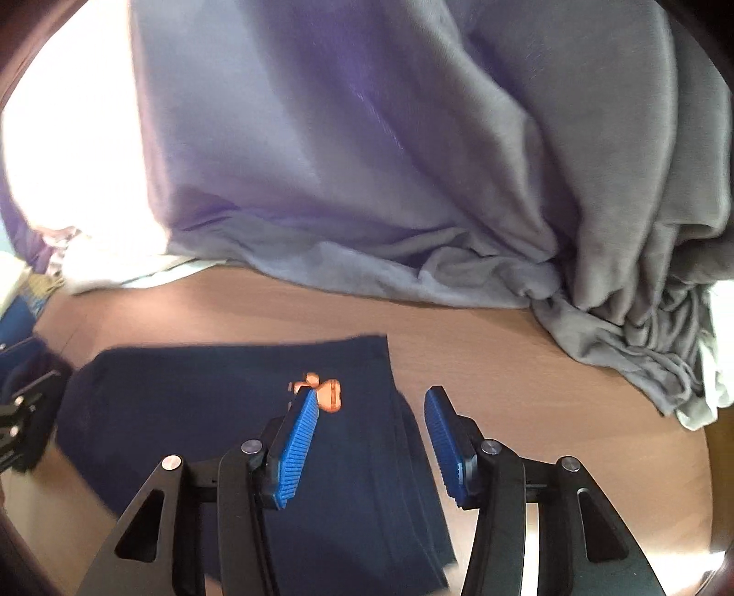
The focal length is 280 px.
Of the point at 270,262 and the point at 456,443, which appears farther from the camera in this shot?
the point at 270,262

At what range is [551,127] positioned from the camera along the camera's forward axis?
0.12m

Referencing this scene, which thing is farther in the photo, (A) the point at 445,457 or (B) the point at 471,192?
(B) the point at 471,192

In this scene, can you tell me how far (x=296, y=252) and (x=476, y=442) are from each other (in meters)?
0.27

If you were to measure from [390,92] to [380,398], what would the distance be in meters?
0.23

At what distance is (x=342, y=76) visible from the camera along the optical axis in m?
0.17

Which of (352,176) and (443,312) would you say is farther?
(443,312)

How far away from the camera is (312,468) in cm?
17.2

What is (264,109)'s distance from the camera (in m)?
0.16

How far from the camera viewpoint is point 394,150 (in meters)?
0.22

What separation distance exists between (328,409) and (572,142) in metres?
0.25

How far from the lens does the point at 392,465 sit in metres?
0.17

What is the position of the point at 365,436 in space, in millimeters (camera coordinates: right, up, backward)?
(-1, -102, -190)

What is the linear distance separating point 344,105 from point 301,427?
0.23 m

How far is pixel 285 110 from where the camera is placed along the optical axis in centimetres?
17.3

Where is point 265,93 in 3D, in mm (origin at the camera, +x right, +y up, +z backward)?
(-75, 151, -157)

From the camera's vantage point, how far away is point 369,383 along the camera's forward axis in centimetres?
22.1
